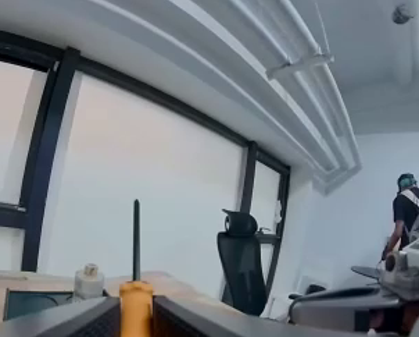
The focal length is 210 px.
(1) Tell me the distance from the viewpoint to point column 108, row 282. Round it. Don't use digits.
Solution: Sixty-two centimetres
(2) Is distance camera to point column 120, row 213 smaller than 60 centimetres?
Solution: No
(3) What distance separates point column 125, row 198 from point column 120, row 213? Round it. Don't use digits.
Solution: Ten centimetres
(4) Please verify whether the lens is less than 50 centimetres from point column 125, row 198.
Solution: No
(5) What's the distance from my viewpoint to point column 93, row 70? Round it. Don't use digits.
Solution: Ninety-six centimetres
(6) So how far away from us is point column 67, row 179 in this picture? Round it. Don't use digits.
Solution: Eighty-six centimetres
